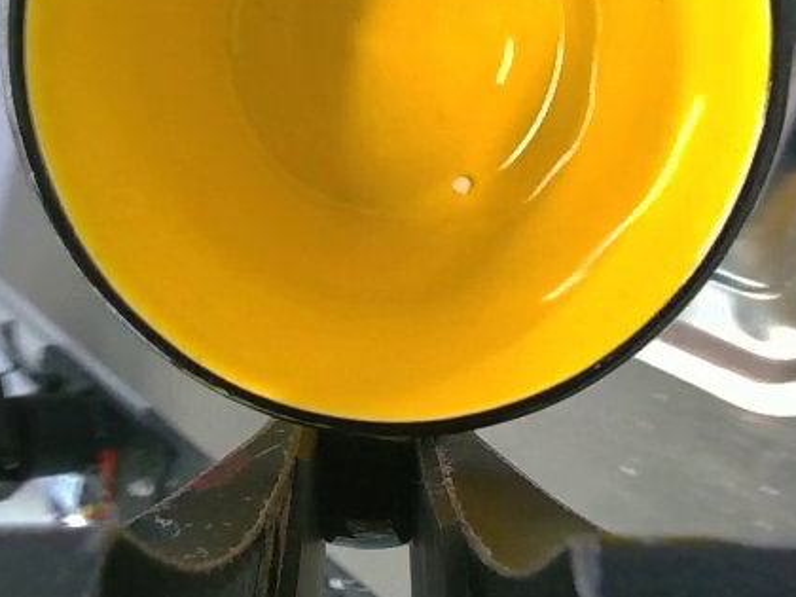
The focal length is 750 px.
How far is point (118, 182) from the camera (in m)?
0.105
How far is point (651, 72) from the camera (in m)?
0.109
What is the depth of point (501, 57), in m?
0.129
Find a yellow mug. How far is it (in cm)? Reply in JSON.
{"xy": [397, 110], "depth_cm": 13.4}
